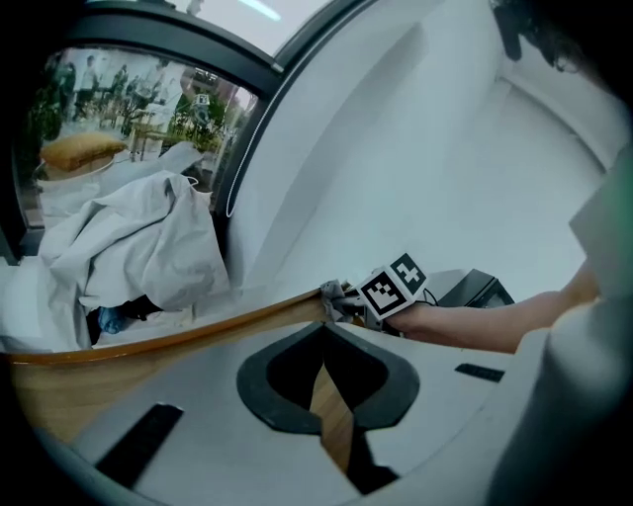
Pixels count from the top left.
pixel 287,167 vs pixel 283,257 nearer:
Pixel 287,167
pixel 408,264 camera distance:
0.199 metres
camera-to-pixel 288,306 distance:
0.262 metres
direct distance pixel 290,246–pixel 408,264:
0.325 metres
